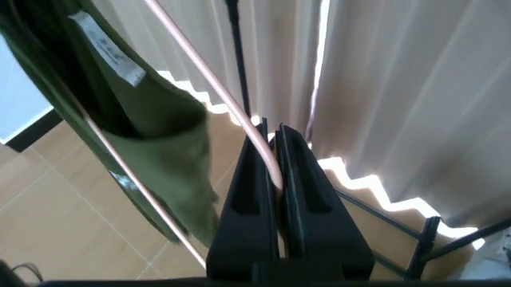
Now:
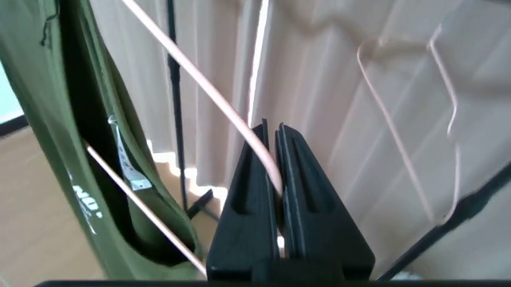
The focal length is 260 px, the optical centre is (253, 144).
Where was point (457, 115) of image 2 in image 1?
out of view
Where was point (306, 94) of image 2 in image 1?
[396, 11]
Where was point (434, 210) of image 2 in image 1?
out of view
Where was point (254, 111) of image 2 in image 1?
[325, 44]
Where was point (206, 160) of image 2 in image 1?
[269, 107]
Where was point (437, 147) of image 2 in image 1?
out of view
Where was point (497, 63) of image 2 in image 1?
out of view
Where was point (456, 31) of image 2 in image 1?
out of view
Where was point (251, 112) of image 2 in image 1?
[320, 45]
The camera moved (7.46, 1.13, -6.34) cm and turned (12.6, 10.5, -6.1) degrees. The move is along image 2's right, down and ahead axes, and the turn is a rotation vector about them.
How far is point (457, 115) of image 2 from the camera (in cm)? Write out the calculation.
Match in image 1: out of view, so can't triangulate
Estimated depth ~ 54.4 cm
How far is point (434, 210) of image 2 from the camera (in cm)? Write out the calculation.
Match in image 1: out of view, so can't triangulate
Estimated depth ~ 71.4 cm
